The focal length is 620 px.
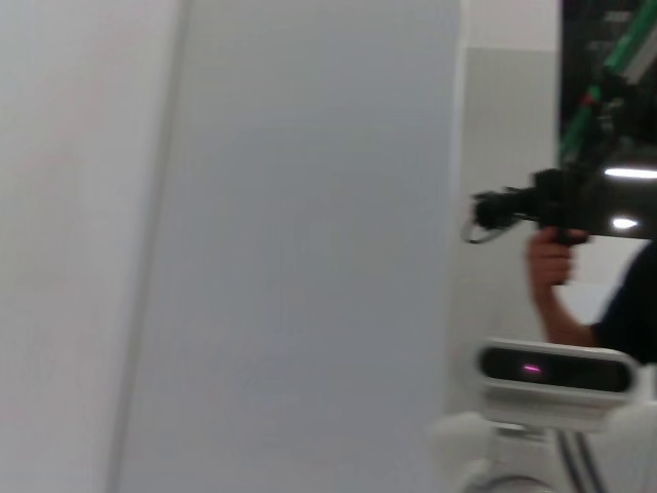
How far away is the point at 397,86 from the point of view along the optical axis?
83.2cm

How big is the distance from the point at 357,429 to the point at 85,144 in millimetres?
445

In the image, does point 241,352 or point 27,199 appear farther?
point 241,352

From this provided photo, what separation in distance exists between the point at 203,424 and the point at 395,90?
49.3 cm

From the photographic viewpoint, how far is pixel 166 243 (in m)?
0.819

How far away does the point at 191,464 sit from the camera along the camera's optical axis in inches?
29.82

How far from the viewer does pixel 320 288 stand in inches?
30.88

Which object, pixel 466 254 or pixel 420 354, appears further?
pixel 466 254

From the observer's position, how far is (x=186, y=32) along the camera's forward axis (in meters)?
0.884

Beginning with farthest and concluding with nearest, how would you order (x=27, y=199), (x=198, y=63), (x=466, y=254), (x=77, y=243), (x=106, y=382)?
(x=466, y=254) > (x=198, y=63) > (x=106, y=382) > (x=77, y=243) > (x=27, y=199)

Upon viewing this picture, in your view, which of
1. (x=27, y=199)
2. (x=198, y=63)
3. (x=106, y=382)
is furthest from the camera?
(x=198, y=63)

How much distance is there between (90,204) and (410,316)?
392mm

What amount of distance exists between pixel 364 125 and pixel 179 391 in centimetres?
41.5

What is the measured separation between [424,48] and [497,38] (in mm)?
1444

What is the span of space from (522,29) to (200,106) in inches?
63.88

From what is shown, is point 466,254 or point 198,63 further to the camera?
point 466,254

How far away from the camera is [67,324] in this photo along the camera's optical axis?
659 millimetres

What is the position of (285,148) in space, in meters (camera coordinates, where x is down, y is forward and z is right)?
(-0.134, 0.829, -0.048)

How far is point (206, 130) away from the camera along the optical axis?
2.780 ft

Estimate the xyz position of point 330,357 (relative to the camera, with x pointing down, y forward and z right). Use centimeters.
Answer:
(13.3, 76.5, 1.0)

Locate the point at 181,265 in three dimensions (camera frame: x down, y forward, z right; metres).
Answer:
(0.021, 0.811, -0.182)

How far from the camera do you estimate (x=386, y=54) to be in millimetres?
843

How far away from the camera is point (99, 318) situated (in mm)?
722
